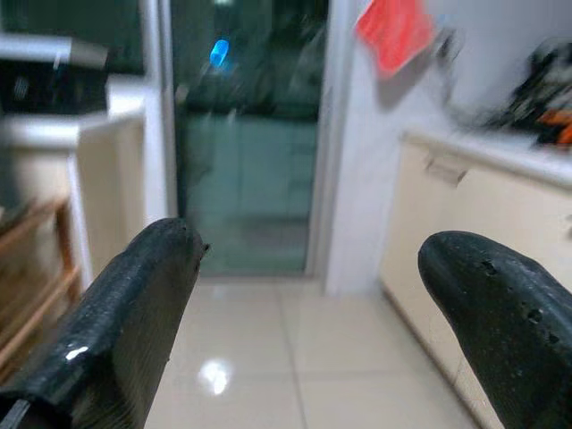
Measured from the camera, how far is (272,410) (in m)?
0.938

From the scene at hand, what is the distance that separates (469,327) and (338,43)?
1.226 meters

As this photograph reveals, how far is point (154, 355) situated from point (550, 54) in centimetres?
132.9

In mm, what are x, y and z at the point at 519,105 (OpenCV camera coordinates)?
(709, -310, 1080)

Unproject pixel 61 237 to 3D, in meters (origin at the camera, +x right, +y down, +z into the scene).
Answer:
(-0.482, 0.063, 0.779)

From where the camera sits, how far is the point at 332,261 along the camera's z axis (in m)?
1.343

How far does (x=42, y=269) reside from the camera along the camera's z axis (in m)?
0.750

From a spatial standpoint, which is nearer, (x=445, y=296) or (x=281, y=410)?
(x=445, y=296)

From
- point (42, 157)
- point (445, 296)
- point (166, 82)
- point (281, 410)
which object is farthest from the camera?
point (166, 82)

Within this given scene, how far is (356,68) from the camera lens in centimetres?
110.9

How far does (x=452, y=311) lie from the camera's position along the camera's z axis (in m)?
0.088

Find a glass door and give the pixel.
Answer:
(246, 143)

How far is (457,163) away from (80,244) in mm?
953

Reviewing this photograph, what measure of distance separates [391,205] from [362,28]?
579 millimetres

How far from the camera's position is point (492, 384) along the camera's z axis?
0.076 metres

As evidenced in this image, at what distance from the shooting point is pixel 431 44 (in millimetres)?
1067

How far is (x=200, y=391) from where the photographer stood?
98.3 centimetres

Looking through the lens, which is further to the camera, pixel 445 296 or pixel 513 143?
pixel 513 143
